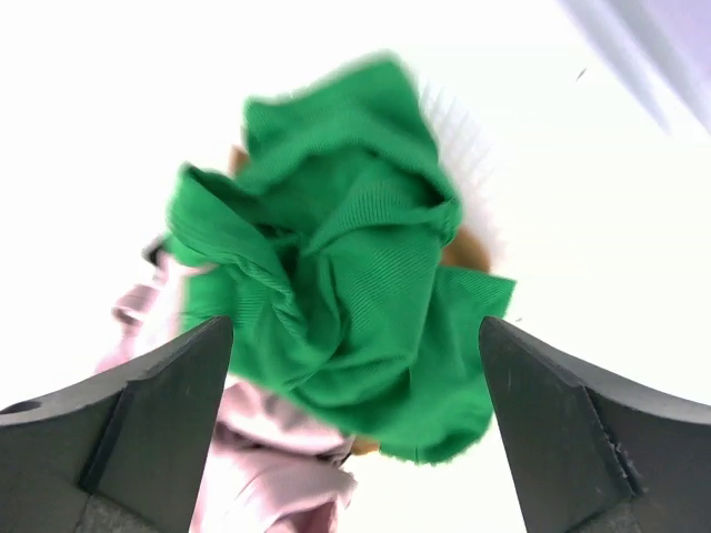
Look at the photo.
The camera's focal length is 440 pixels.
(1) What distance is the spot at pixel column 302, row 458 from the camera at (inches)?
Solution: 10 in
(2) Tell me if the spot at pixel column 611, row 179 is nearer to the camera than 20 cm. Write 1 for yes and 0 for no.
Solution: 0
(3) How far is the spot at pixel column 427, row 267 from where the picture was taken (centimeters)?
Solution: 20 cm
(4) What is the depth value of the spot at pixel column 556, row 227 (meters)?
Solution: 0.31 m
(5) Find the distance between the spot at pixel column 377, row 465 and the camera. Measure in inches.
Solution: 14 in
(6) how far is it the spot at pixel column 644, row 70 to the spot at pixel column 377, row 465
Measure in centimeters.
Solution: 35 cm
